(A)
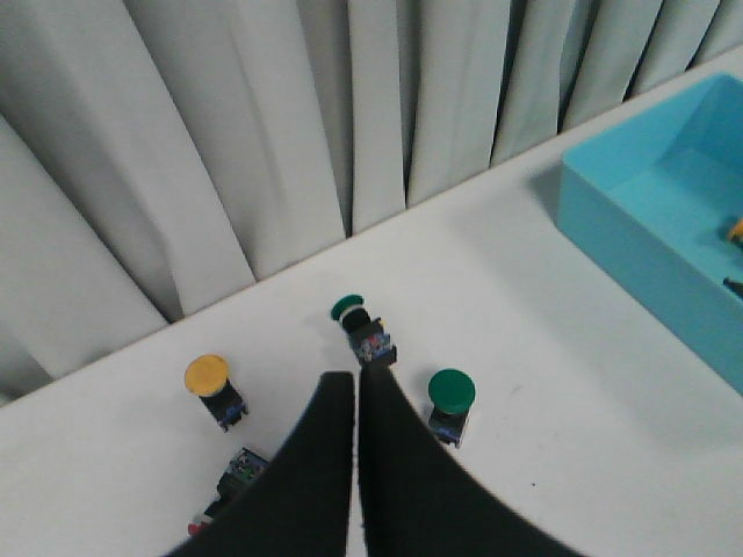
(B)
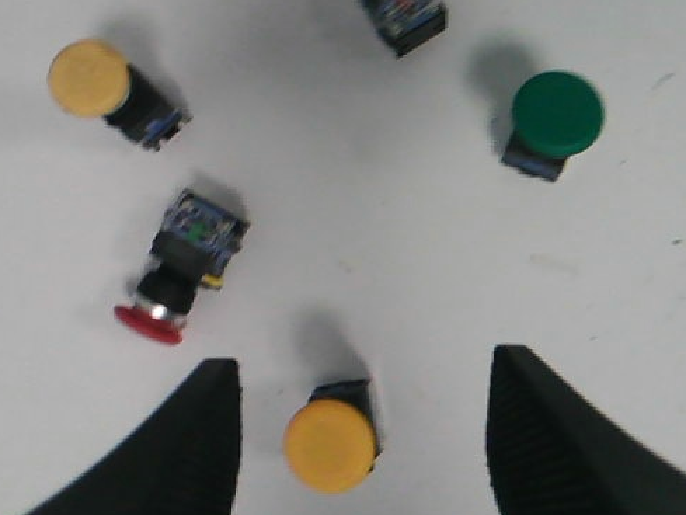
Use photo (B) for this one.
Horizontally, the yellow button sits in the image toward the left.
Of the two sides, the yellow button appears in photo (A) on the left.
